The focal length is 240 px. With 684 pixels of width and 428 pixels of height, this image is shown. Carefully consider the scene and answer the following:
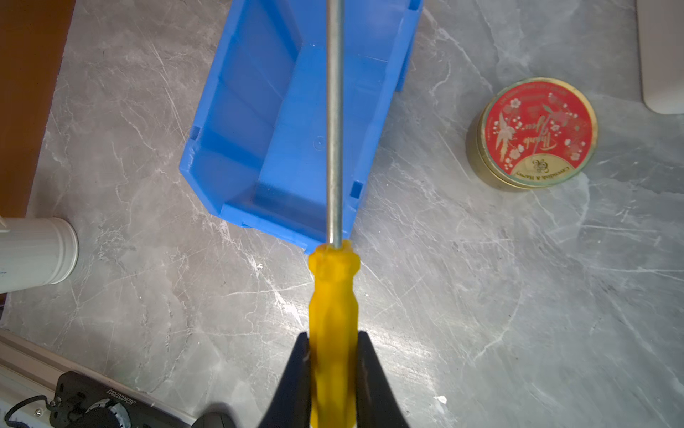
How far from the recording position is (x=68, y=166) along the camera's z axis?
0.36m

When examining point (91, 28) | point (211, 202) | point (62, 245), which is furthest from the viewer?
point (91, 28)

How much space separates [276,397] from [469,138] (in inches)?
10.95

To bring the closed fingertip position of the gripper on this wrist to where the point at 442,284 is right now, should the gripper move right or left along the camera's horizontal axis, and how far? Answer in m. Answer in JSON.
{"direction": "right", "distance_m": 0.120}

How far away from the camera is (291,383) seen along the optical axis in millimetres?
68

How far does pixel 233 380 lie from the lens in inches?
11.88

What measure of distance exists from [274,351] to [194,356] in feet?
0.37

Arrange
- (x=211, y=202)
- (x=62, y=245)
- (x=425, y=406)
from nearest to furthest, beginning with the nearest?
(x=211, y=202) < (x=425, y=406) < (x=62, y=245)

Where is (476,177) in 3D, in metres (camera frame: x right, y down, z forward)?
(0.156, -0.031, 0.266)

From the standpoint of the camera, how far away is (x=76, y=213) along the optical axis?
356mm

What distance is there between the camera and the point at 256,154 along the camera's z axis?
0.29 meters

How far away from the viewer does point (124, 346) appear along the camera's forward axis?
33.1cm

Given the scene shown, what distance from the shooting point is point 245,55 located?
0.22 m

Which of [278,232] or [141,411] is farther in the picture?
[141,411]

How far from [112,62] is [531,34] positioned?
560mm

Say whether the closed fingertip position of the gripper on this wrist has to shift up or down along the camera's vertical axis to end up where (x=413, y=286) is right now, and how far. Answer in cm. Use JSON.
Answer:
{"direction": "down", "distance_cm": 3.3}

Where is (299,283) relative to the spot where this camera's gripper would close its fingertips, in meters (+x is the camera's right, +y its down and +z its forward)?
(-0.043, 0.037, 0.199)

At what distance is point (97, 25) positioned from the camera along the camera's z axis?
1.207 feet

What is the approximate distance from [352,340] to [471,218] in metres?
0.24

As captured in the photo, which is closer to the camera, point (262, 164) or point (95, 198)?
point (262, 164)

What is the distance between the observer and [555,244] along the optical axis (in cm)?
25.0

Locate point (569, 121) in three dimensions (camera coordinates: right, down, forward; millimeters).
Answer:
(215, -74, 220)

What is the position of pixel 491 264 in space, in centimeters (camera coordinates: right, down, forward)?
(16.9, 5.8, 25.9)

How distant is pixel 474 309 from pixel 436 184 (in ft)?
0.44

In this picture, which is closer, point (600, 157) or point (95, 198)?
point (600, 157)

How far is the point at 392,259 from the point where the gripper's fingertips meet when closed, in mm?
194

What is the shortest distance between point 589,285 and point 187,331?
464 millimetres
